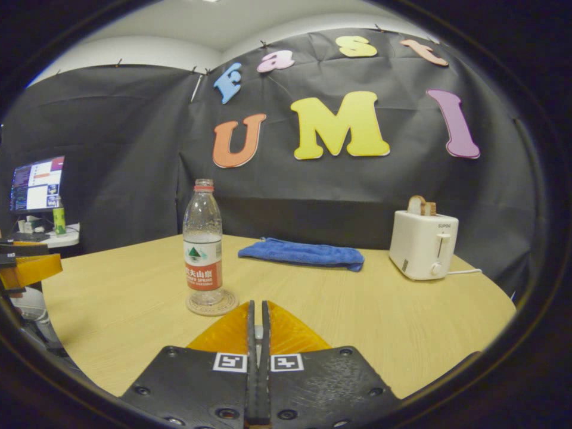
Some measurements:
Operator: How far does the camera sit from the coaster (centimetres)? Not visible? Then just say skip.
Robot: 26.2
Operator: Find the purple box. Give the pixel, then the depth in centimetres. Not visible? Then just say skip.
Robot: skip
